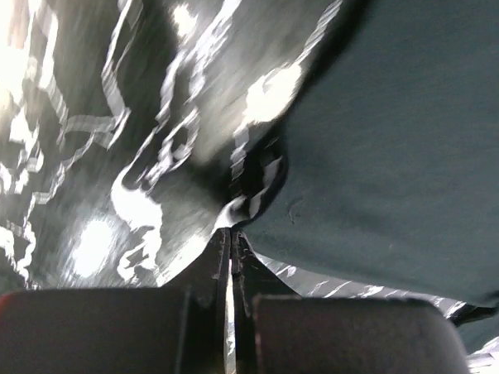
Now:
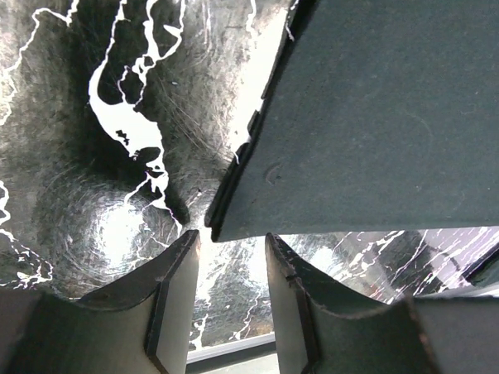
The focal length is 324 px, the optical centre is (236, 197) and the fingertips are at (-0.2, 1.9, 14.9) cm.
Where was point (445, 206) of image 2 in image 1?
[407, 266]
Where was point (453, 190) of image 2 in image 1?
[415, 253]
